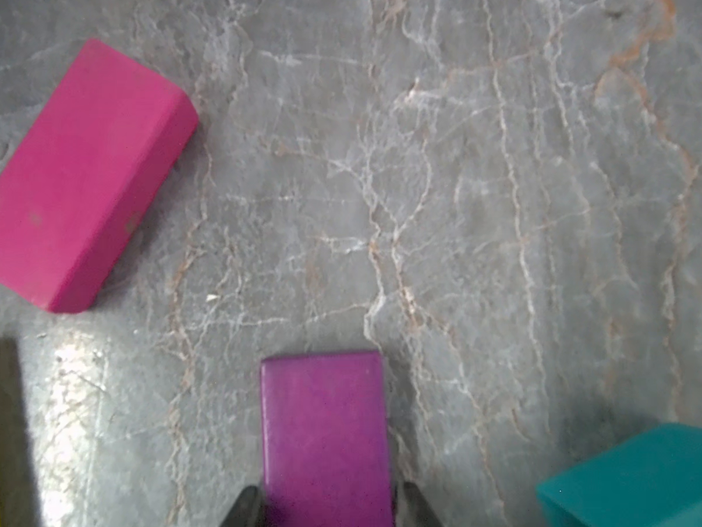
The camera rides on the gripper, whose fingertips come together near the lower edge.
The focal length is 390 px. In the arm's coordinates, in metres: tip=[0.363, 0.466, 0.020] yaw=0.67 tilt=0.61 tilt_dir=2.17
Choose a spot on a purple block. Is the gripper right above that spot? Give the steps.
Purple block: at (326, 459)
Where the gripper would land: (331, 502)
Offset right in the picture ~ -0.001 m
Offset up in the picture ~ 0.011 m
Picture right, in the arm's axes = (cos(yaw), sin(yaw)) = (cos(0.67), sin(0.67)) = (0.784, 0.621)
Picture up, in the arm's axes = (-sin(yaw), cos(yaw)) = (-0.621, 0.784)
Move = offset right * picture right + offset up * picture up = -0.001 * (0.784, 0.621) + 0.011 * (-0.621, 0.784) = (-0.008, 0.008) m
Goal = tip + move = (0.363, 0.466) + (-0.008, 0.008) = (0.355, 0.474) m
Length of the move = sqrt((-0.008)**2 + 0.008**2) = 0.011 m
Lined up (within 0.02 m)? 0.011 < 0.02, so yes
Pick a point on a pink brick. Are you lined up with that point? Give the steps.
Pink brick: at (70, 197)
Where the gripper would land: (331, 502)
Offset right in the picture ~ -0.063 m
Offset up in the picture ~ 0.068 m
Picture right, in the arm's axes = (cos(yaw), sin(yaw)) = (cos(0.67), sin(0.67)) = (0.784, 0.621)
Picture up, in the arm's axes = (-sin(yaw), cos(yaw)) = (-0.621, 0.784)
Move = offset right * picture right + offset up * picture up = -0.063 * (0.784, 0.621) + 0.068 * (-0.621, 0.784) = (-0.092, 0.014) m
Goal = tip + move = (0.363, 0.466) + (-0.092, 0.014) = (0.271, 0.480) m
Length of the move = sqrt((-0.092)**2 + 0.014**2) = 0.093 m
Lined up (within 0.02 m)? 0.093 >= 0.02, so no
